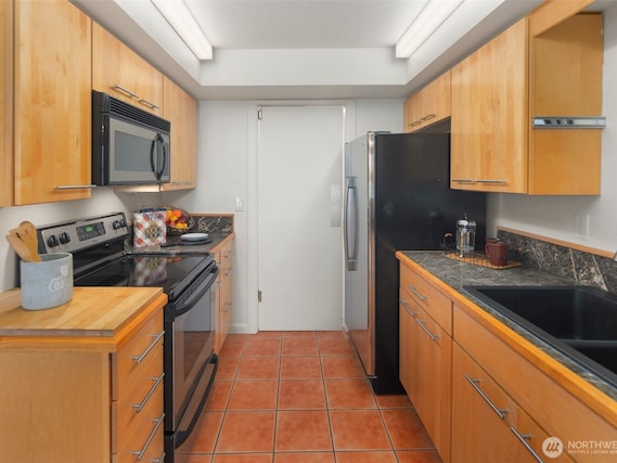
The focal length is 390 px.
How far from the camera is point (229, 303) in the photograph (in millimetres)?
3436

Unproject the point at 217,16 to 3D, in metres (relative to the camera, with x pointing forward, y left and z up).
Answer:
(2.52, 0.59, 1.39)

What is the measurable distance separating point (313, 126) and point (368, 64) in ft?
2.48

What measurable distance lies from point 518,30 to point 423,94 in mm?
1268

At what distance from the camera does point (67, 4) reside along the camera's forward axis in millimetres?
1464

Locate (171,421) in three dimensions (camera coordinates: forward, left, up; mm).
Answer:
(1640, 581, -805)

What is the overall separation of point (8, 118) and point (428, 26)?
2.41 meters

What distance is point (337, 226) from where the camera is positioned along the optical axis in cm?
371

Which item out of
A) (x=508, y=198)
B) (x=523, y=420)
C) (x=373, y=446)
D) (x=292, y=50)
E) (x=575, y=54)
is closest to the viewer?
(x=523, y=420)

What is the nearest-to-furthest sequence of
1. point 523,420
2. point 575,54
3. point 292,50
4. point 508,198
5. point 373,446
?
point 523,420 < point 575,54 < point 373,446 < point 508,198 < point 292,50

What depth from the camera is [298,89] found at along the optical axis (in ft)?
10.8

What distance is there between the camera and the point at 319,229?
3.72 metres

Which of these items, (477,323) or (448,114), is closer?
(477,323)

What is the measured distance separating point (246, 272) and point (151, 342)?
2215 millimetres

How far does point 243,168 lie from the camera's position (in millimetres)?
3643

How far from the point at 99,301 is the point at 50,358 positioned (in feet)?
0.93

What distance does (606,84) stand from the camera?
1.72m

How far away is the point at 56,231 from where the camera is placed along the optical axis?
5.96 ft

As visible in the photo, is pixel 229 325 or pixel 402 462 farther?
pixel 229 325

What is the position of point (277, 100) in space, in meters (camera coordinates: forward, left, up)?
(3.62, 0.29, 1.22)

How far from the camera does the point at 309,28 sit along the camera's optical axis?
2.72 meters

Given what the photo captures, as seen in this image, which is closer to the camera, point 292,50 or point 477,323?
point 477,323

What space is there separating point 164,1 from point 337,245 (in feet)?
7.78
